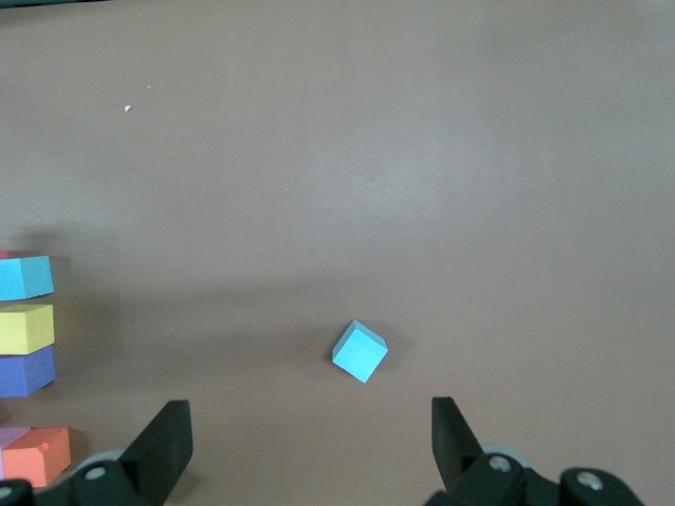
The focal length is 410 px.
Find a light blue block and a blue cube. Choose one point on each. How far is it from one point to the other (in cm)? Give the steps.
Light blue block: at (360, 350), depth ≈ 59.8 cm
Blue cube: at (24, 373), depth ≈ 59.2 cm
Difference across the image ≈ 49.2 cm
Depth difference = 59.8 - 59.2 = 0.6 cm
Straight-line distance = √(difference across the image² + depth difference²) = √(49.2² + 0.6²) = 49.2 cm
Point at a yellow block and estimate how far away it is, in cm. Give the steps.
Position in the image: (26, 324)
Edges: (27, 305), (27, 353)
Size in pixels = 353 - 305 = 48 px
True size ≈ 7.1 cm
Distance = focal length × true size / size in pixels = 410 × 7.1 / 48 = 60.6 cm
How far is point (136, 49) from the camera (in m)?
0.615
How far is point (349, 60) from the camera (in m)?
0.623
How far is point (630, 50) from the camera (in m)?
0.626
